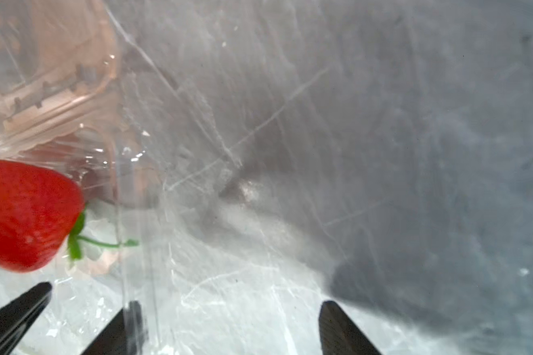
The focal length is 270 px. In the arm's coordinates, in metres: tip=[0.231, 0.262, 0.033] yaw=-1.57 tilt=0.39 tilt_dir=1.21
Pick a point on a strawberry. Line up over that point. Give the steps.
Strawberry: at (19, 205)
Going straight down, the gripper lands at: (251, 275)
Gap right in the picture ≈ -0.088 m
Gap up in the picture ≈ 0.028 m
Picture right, in the arm's axes = (cos(yaw), sin(yaw)) = (cos(-1.57), sin(-1.57)) = (0.001, -1.000)
Picture up, in the arm's axes = (-sin(yaw), cos(yaw)) = (1.000, 0.001)
Move = gap right * picture right + gap up * picture up = -0.088 * (0.001, -1.000) + 0.028 * (1.000, 0.001) = (0.028, 0.088) m
New position = tip + move = (0.231, 0.262) + (0.028, 0.088) = (0.259, 0.350) m
Distance to move = sqrt(0.028^2 + 0.088^2) = 0.092 m
Lined up already (within 0.02 m)? 0.092 >= 0.02, so no
